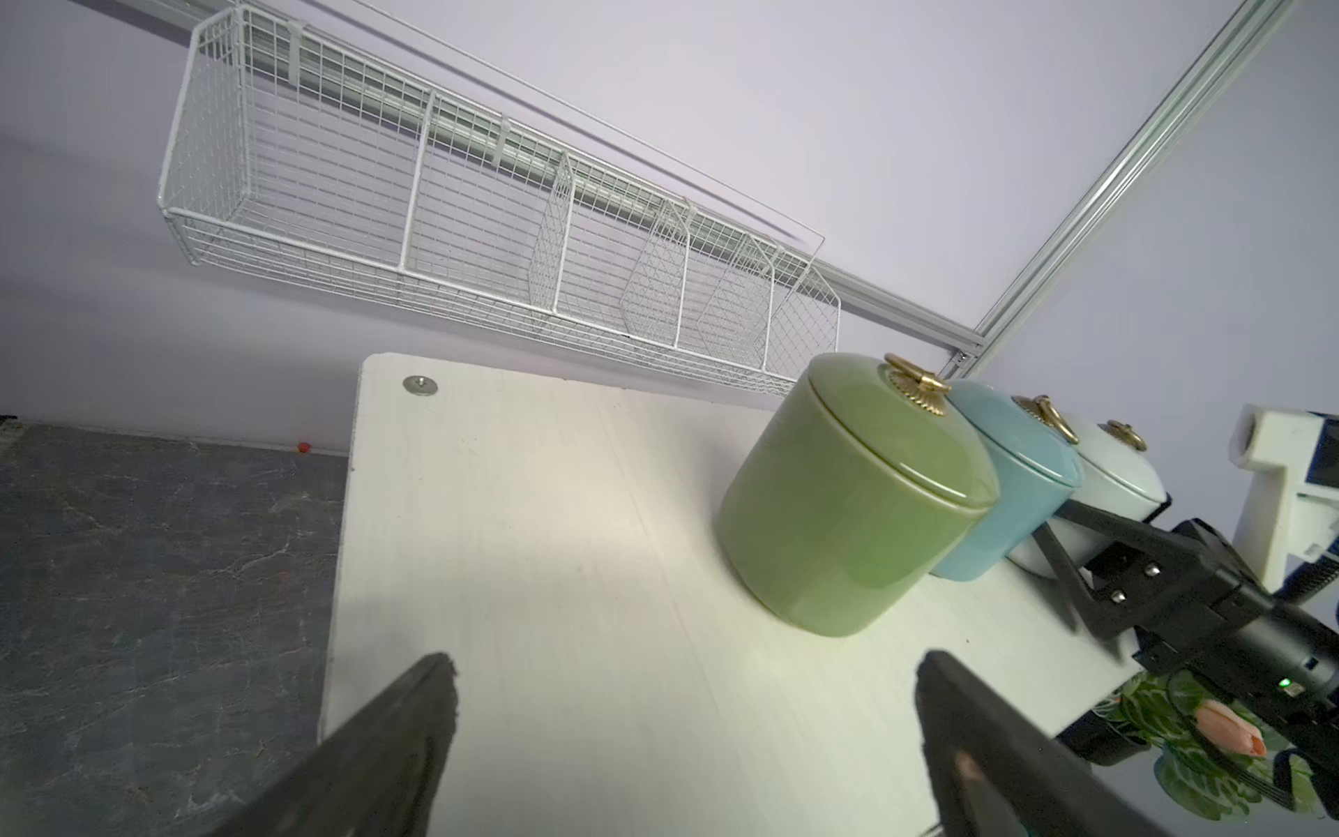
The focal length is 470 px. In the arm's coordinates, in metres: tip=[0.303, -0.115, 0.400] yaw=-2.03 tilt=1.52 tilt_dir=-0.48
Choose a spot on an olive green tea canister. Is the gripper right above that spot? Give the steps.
Olive green tea canister: pixel (862, 486)
Where the gripper would land: (602, 779)
Offset right in the picture ≈ 0.054 m
Offset up in the picture ≈ 0.060 m
Picture right, in the arm's axes = (cos(yaw), sin(yaw)) = (cos(-2.03), sin(-2.03)) = (-0.443, -0.896)
Picture up, in the arm's axes = (-sin(yaw), cos(yaw)) = (0.896, -0.443)
Move = offset right × picture right + offset up × picture up = 0.054 × (-0.443, -0.896) + 0.060 × (0.896, -0.443) = (0.030, -0.075) m
Target = tip + move = (0.303, -0.115) + (0.030, -0.075) = (0.333, -0.190) m
Distance to move = √(0.030² + (-0.075)²) = 0.081 m
Lined up (within 0.02 m)? 0.081 ≥ 0.02, so no
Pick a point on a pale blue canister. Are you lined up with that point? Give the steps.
Pale blue canister: pixel (1029, 440)
Where the gripper would land: (602, 779)
Offset right in the picture ≈ 0.156 m
Offset up in the picture ≈ 0.122 m
Picture right, in the arm's axes = (cos(yaw), sin(yaw)) = (cos(-2.03), sin(-2.03)) = (-0.443, -0.896)
Picture up, in the arm's axes = (-sin(yaw), cos(yaw)) = (0.896, -0.443)
Move = offset right × picture right + offset up × picture up = 0.156 × (-0.443, -0.896) + 0.122 × (0.896, -0.443) = (0.040, -0.194) m
Target = tip + move = (0.303, -0.115) + (0.040, -0.194) = (0.343, -0.309) m
Distance to move = √(0.040² + (-0.194)²) = 0.198 m
Lined up (within 0.02 m)? 0.198 ≥ 0.02, so no
